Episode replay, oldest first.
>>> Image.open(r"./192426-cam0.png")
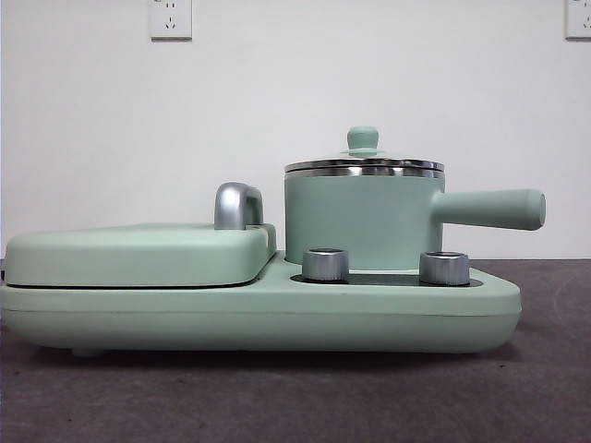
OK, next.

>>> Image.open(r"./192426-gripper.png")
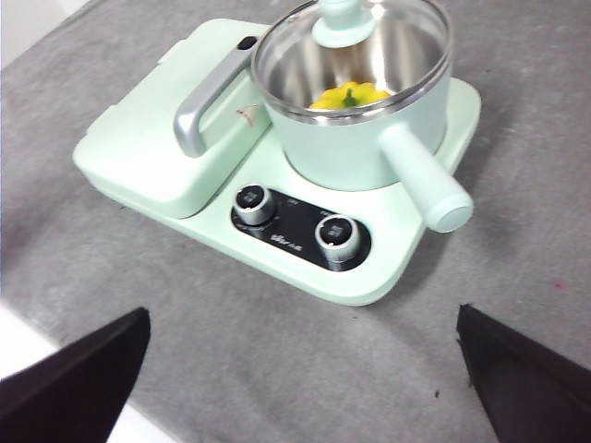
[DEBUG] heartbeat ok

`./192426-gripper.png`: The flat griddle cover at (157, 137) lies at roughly 40.9 centimeters from the camera.
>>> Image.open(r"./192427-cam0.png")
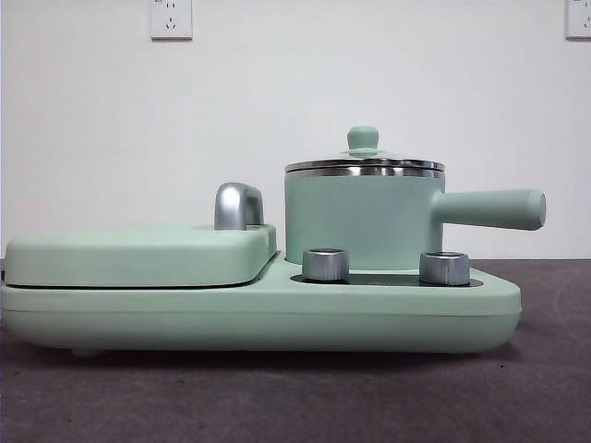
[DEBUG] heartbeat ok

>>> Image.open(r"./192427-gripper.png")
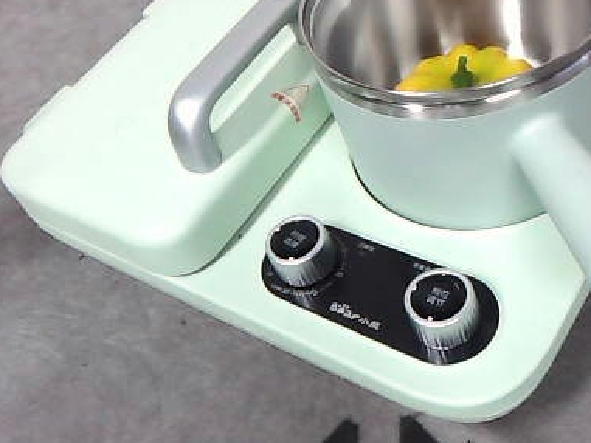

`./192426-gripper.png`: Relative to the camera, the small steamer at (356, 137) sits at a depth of 30.5 centimeters.
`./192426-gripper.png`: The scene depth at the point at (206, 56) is 46.8 centimeters.
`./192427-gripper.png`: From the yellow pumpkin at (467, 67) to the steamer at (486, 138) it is 5.9 centimeters.
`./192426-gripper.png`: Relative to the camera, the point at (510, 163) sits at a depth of 40.6 centimeters.
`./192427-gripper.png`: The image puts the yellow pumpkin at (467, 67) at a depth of 34.3 centimeters.
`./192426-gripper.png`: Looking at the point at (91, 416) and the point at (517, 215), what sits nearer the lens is the point at (91, 416).
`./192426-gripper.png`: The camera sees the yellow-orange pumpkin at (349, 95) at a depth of 34.8 centimeters.
